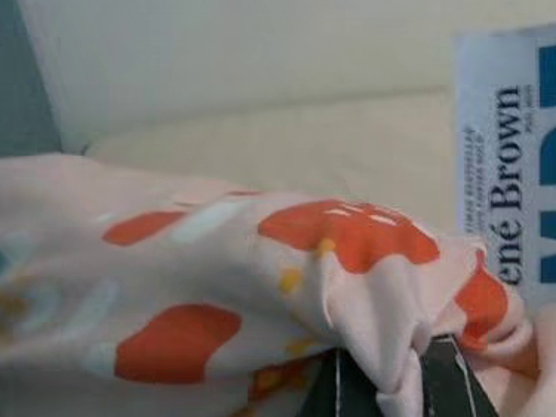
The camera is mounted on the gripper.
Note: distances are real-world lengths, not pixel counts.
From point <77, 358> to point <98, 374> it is 0.7 cm.
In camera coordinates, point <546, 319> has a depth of 11.7 cm.
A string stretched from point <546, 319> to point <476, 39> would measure 13.5 cm.
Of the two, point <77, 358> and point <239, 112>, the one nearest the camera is point <77, 358>.
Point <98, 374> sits 12.8 cm from the camera.
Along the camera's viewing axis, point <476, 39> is 22.0 cm out.
